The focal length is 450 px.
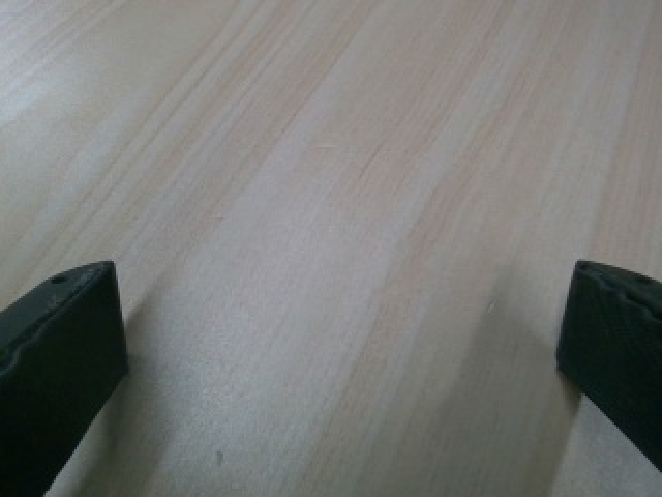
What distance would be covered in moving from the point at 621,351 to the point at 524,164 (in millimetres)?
63

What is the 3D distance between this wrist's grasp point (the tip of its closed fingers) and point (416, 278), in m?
0.02

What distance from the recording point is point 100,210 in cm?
11.0

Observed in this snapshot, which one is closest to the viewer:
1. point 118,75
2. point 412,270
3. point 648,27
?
point 412,270

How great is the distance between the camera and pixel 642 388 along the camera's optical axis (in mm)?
74

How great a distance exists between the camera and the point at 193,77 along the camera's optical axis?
13.3cm

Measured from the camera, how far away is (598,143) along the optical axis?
0.13 m

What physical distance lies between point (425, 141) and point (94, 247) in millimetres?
91

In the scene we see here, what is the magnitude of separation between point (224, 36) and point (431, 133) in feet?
0.24

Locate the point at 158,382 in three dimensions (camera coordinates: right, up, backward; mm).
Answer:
(-37, -28, -93)

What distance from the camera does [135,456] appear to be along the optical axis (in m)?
0.09

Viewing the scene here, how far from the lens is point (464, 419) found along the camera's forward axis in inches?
3.71

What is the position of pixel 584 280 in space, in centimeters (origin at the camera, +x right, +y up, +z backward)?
(4.5, -0.6, -8.3)

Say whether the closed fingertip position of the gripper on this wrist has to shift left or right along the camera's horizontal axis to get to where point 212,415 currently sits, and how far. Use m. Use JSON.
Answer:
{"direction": "left", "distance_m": 0.025}

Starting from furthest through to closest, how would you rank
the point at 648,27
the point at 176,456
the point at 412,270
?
the point at 648,27, the point at 412,270, the point at 176,456

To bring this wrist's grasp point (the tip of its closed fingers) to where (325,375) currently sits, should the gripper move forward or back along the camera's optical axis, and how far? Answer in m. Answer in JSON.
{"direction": "back", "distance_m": 0.018}

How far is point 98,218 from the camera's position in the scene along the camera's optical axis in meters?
0.11

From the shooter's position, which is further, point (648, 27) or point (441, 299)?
point (648, 27)

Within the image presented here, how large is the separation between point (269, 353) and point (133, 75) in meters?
0.10

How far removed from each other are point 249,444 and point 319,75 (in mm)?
104

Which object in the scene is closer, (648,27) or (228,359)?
(228,359)

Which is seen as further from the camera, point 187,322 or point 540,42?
point 540,42

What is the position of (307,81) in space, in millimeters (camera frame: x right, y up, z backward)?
(-7, 50, -135)

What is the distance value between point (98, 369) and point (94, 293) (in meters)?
0.01

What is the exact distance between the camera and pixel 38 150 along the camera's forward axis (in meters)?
0.12

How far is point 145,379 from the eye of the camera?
0.09 metres

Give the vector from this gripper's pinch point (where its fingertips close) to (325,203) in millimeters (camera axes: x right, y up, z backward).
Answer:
(-2, 19, -2)
